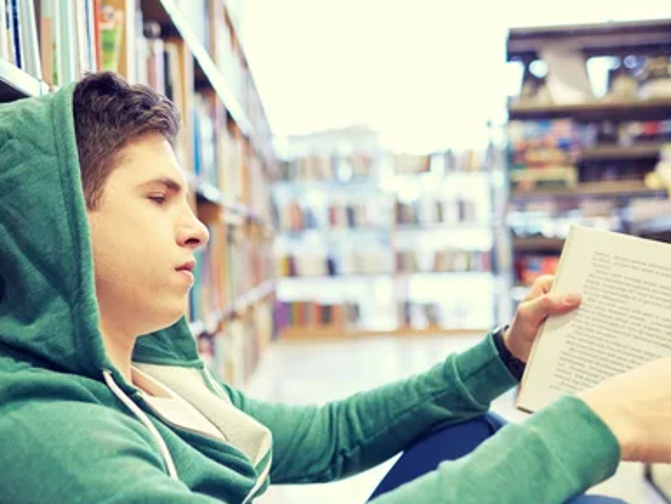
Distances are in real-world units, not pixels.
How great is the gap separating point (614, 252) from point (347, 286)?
19.5 ft

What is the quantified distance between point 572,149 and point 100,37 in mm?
3776

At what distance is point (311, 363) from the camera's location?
16.3 feet

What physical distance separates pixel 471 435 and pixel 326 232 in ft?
19.4

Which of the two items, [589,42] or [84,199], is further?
[589,42]

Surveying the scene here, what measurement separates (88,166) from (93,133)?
0.04 metres

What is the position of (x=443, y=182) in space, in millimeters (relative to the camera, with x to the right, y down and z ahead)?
(908, -588, 6902)

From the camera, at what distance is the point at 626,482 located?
98.6 inches

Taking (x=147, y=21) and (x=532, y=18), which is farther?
(x=532, y=18)

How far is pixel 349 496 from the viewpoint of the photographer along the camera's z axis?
7.59 ft

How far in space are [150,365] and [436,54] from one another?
623cm

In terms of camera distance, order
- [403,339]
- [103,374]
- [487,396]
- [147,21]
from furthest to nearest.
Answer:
[403,339], [147,21], [487,396], [103,374]

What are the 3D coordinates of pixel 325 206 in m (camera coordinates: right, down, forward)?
(-0.09, -0.39, 6.92)

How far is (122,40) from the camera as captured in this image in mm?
1570

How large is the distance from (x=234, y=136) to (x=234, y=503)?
3.12 metres

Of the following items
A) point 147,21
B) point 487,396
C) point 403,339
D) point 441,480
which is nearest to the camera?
point 441,480

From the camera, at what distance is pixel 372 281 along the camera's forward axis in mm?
6980

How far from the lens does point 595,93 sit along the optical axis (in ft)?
15.8

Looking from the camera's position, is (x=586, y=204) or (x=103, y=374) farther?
(x=586, y=204)

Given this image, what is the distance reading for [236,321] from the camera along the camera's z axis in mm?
3450

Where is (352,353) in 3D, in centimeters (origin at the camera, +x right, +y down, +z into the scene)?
(12, 70, 556)

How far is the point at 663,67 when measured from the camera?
15.4 ft

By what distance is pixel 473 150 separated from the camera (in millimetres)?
6770
